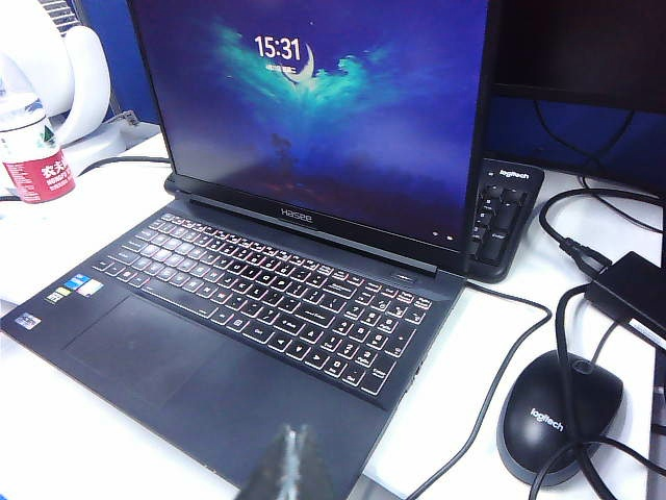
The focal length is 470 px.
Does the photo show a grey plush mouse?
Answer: nope
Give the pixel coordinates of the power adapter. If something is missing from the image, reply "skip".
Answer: [630, 292]
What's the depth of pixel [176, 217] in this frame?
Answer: about 545 mm
